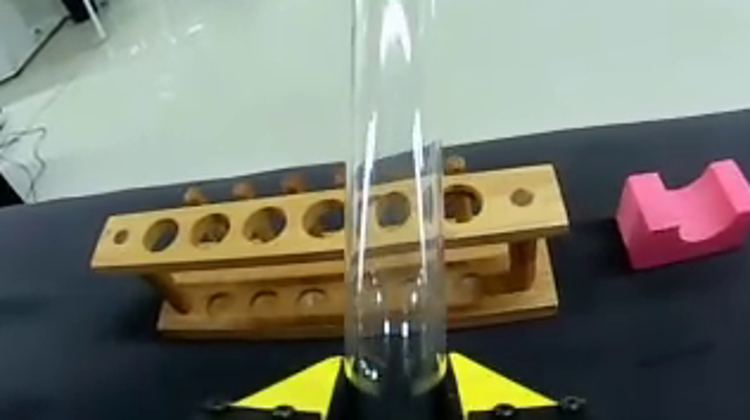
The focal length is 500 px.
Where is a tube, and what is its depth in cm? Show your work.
Position in the image: (395, 202)
Endpoints: (347, 326), (445, 326)
Span in pixels = 445 - 347 = 98 px
Real span ≈ 1.9 cm
Distance from the camera = focal length * real span / span in pixels = 500 * 1.9 / 98 = 9.7 cm
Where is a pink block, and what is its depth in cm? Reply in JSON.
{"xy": [706, 219], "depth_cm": 25.9}
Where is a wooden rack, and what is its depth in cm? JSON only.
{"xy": [245, 285], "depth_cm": 28.8}
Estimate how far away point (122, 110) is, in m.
2.059
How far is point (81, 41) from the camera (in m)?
2.827
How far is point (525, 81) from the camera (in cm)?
176.1
